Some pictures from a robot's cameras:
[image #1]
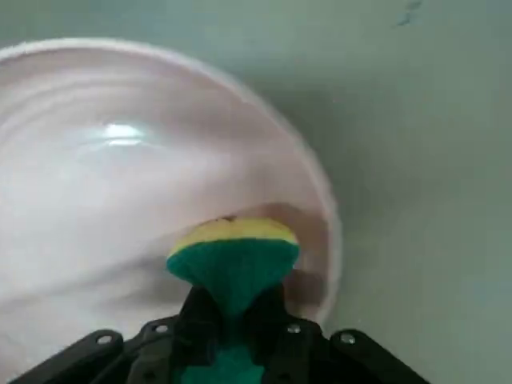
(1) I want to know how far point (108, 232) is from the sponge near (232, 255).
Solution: 2.7in
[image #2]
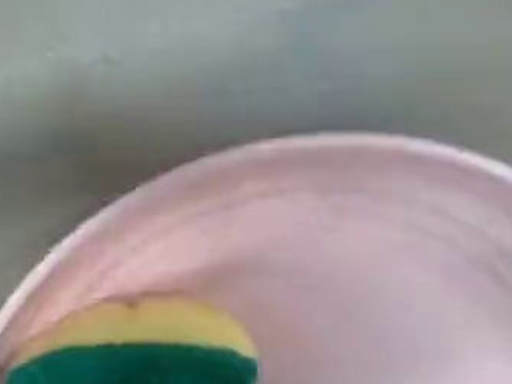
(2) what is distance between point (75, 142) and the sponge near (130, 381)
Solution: 2.6in
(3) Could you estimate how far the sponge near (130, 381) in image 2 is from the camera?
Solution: 4.9in
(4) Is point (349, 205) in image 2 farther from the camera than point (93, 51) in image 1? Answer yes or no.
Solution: Yes
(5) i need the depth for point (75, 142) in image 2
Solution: 6.0in
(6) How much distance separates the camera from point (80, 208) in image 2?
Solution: 6.1in
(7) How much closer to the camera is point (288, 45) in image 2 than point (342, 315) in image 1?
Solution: 1.3in
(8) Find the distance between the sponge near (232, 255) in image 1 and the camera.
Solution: 5.2in
